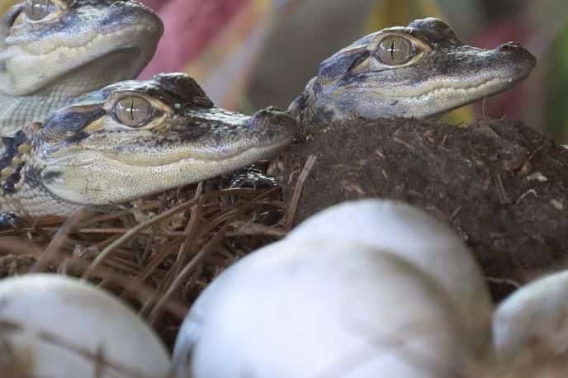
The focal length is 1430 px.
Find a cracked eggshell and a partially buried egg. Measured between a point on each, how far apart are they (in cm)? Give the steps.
Cracked eggshell: at (320, 336), depth ≈ 20.5 cm
Partially buried egg: at (72, 338), depth ≈ 21.4 cm
Difference in the image plane ≈ 3.7 cm
Depth difference = 21.4 − 20.5 = 0.9 cm
Total distance = √(difference in the image plane² + depth difference²) = √(3.7² + 0.9²) = 3.8 cm
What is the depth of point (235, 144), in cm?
28.8
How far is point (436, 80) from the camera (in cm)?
30.2
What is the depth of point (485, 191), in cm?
27.2
